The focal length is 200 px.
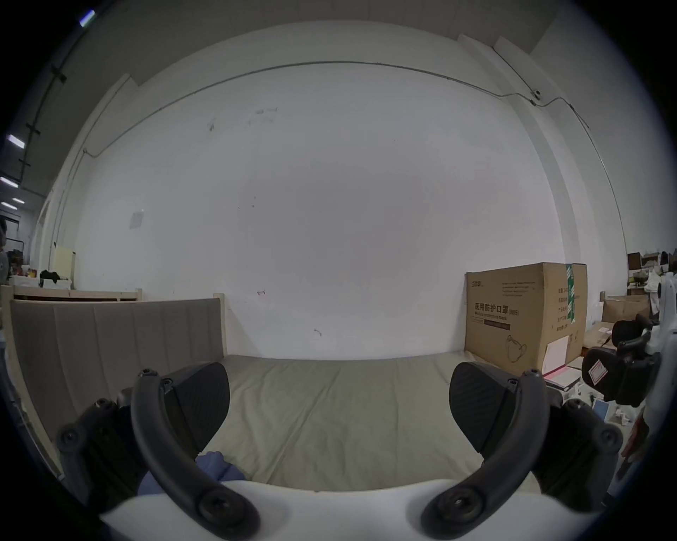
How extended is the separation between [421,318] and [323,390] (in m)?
0.705

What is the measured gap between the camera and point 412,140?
3.941 ft

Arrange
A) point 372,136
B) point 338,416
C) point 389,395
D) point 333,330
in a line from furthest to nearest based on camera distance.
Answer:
point 372,136, point 333,330, point 389,395, point 338,416

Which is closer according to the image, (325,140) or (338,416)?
(338,416)

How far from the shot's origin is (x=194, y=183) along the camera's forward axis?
118.4cm

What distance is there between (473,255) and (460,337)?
1.783 ft

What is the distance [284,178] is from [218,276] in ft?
2.485

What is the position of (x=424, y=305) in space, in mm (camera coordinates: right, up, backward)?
(505, -202, -1108)

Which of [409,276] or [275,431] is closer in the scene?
[275,431]

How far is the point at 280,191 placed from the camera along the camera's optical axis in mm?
1169

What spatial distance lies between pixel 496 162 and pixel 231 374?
2.343 meters

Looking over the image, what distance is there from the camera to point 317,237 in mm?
1141

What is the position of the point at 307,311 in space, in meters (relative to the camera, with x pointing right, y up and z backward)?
(-0.173, -0.226, -1.105)

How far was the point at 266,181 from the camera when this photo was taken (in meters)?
1.177

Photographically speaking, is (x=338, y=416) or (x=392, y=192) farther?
(x=392, y=192)

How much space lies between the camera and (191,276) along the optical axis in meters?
1.121

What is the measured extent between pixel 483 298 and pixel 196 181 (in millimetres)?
2096

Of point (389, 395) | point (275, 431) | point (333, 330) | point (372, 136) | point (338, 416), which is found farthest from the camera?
point (372, 136)

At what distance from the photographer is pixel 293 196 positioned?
1.166 m

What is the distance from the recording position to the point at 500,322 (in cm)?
77.0

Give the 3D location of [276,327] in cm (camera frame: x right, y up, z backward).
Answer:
(-35.9, -32.4, -109.7)

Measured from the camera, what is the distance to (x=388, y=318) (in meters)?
1.101

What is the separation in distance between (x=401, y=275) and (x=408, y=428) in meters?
0.825
